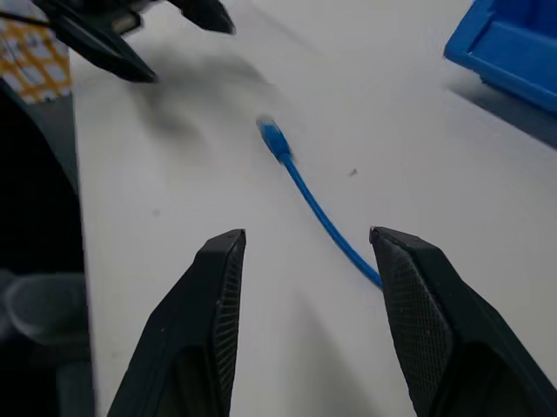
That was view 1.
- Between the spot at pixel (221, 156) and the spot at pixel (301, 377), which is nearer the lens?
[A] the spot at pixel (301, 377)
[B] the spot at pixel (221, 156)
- [A] the spot at pixel (301, 377)
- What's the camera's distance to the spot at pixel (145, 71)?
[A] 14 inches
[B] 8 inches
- [B] 8 inches
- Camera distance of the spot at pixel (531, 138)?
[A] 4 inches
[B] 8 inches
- [B] 8 inches
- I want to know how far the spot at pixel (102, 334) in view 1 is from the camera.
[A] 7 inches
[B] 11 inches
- [A] 7 inches
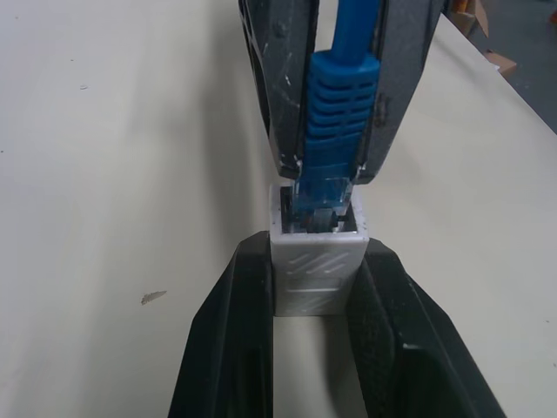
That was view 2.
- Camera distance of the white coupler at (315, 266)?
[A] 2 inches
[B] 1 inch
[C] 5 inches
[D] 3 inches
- [D] 3 inches
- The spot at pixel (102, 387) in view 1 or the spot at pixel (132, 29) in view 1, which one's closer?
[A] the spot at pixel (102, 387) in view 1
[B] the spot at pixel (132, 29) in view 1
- [A] the spot at pixel (102, 387) in view 1
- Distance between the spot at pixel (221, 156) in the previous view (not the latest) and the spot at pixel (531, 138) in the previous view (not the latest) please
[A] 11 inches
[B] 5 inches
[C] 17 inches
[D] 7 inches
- [D] 7 inches
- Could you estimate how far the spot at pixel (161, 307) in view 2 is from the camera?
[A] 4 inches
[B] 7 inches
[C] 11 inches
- [A] 4 inches
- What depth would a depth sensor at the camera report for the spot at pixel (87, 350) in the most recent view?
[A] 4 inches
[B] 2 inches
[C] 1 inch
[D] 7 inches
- [A] 4 inches
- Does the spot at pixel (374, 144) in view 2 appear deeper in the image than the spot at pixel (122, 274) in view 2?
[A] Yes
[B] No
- [B] No
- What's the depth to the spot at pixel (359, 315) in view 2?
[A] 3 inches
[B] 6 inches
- [A] 3 inches
